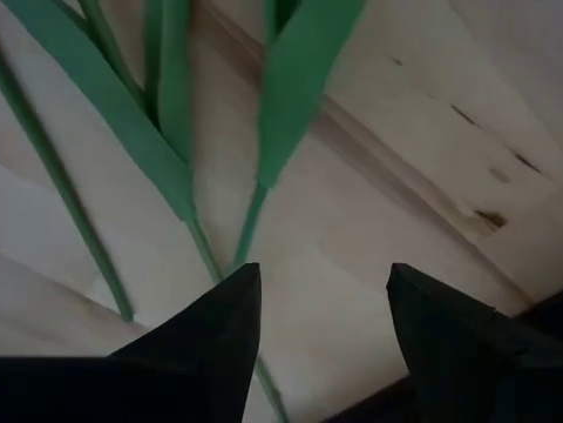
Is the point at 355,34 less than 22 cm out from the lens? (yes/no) Yes.
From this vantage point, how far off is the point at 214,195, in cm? 14.6 cm.
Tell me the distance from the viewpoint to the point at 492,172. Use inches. 5.3 in.
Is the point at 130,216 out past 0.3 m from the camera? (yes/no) No.
